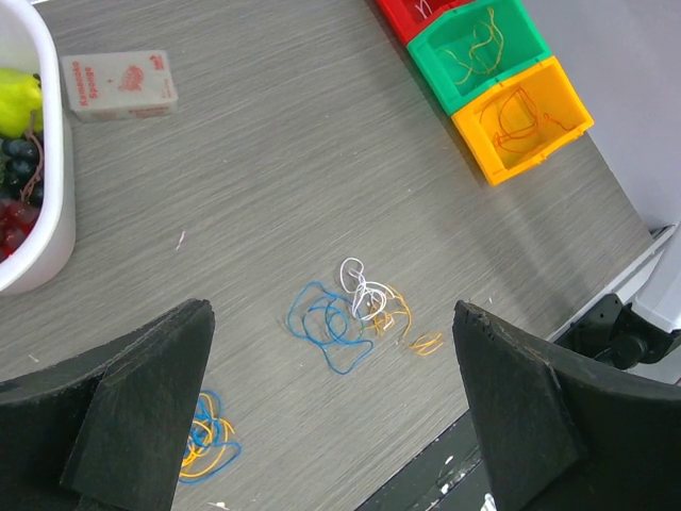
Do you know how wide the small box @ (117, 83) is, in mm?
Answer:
about 74 millimeters
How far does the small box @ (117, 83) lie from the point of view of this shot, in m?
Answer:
about 0.469 meters
